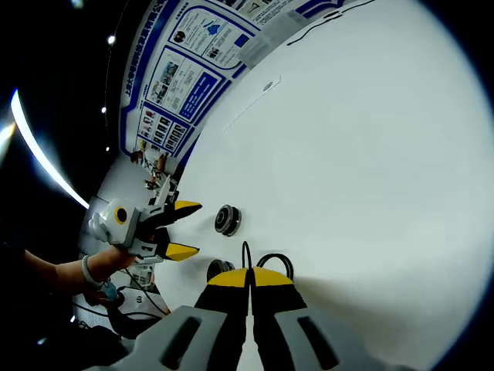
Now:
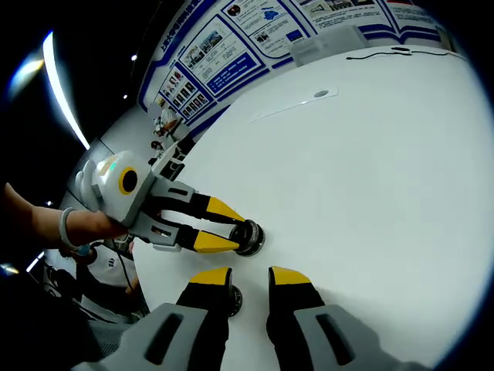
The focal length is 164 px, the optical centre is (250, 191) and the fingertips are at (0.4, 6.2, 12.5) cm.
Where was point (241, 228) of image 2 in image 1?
[220, 213]
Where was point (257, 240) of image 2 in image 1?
[233, 218]
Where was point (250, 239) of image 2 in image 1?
[227, 219]
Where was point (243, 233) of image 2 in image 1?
[222, 216]
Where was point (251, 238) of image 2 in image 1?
[228, 218]
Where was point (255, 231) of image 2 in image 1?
[230, 211]
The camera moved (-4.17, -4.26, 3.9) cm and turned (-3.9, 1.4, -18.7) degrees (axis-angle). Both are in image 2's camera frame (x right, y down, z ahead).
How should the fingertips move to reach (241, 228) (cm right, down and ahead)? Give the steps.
Match in image 1: (220, 213)
Lens distortion: small
Without the rotation = (220, 213) rotated by (3.9, -1.4, 18.7) degrees = (212, 191)
Shift in y = 191 - 228 = -37 px
Pixels from centre = 191 - 191 = 0 px
Depth = (focal length · move down - pixels from centre · move ahead) / shift = (164 · (-4.26) - 0 · 3.9) / (-37) = (-698.64 - 0) / (-37) = -698.64 / (-37) = 18.9 cm
Right of the camera = (x - centre x) · depth / focal length = (241 - 250) · 18.9 / 164 = -1.0 cm
Down from the camera = (y - centre y) · depth / focal length = (228 - 191) · 18.9 / 164 = 4.3 cm
Offset = (right, down, depth) - fingertips = (-1.0, 4.3, 18.9) - (0.4, 6.2, 12.5) = (-1.4, -1.9, 6.4) cm
Between the fingers? no
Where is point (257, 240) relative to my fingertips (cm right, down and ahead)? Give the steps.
Match in image 1: (233, 218)
Lens distortion: small
Without the rotation = (233, 218) rotated by (3.9, -1.4, 18.7) degrees = (223, 199)
Shift in y = 199 - 240 = -41 px
Pixels from centre = 199 - 191 = 8 px
Depth = (focal length · move down - pixels from centre · move ahead) / shift = (164 · (-4.26) - 8 · 3.9) / (-41) = (-698.64 - 31.2) / (-41) = -729.84 / (-41) = 17.8 cm
Right of the camera ≈ 0.8 cm
Down from the camera ≈ 5.5 cm
Offset = (right, down, depth) - fingertips = (0.8, 5.5, 17.8) - (0.4, 6.2, 12.5) = (0.4, -0.7, 5.3) cm
Between the fingers? no
